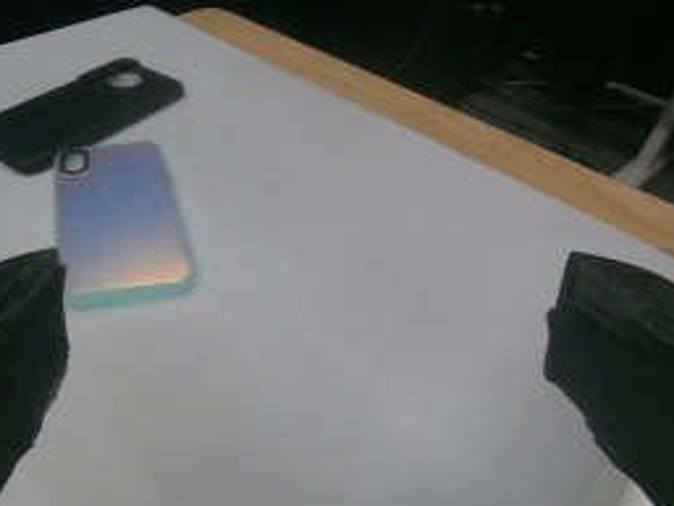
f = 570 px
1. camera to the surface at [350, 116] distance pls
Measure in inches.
18.7 inches
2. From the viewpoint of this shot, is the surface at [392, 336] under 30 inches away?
yep
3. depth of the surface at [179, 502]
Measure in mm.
222 millimeters
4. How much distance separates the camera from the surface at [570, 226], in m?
0.400 meters
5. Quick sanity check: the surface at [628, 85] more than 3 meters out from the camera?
nope
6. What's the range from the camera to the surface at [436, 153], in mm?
449 millimeters
